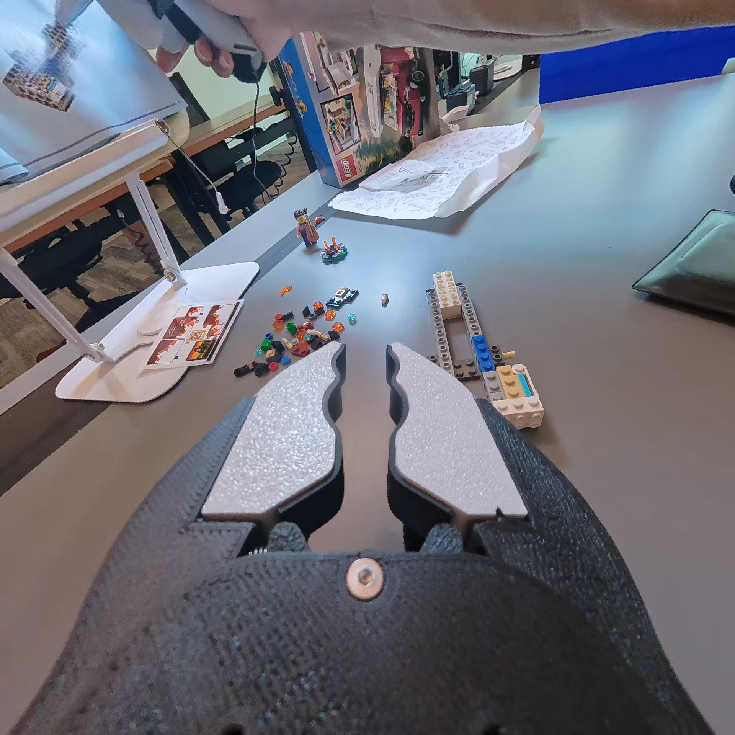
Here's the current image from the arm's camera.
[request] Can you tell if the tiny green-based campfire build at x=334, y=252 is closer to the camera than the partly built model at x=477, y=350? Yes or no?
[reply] No
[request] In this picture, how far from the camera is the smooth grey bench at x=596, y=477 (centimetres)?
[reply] Its depth is about 15.3 centimetres.
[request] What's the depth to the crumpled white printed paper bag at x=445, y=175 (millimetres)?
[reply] 438 millimetres.
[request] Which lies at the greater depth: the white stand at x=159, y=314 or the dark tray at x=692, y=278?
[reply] Looks like the white stand.
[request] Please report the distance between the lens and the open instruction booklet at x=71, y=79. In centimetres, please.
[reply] 24.2 centimetres or so.
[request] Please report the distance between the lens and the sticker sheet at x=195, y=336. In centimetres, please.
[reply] 32.4 centimetres or so.
